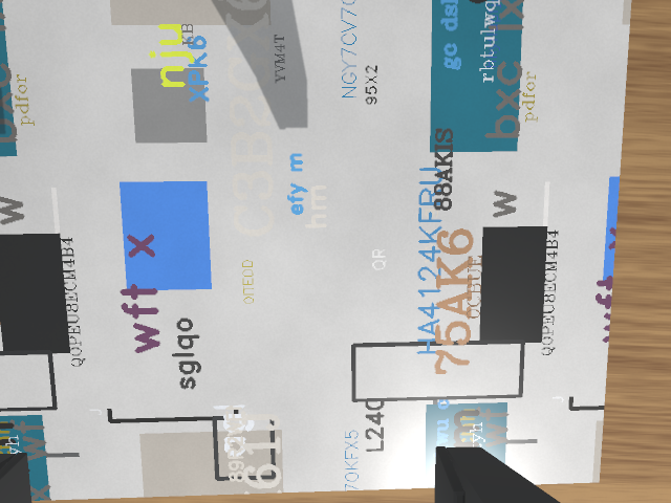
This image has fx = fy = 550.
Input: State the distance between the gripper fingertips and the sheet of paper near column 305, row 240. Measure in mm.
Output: 96 mm
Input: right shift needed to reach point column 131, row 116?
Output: no
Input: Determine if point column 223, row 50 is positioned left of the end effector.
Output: yes
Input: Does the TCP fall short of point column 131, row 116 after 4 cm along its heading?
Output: yes
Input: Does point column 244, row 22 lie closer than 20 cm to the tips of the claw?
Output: yes
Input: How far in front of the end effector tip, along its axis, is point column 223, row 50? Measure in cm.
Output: 8.9 cm
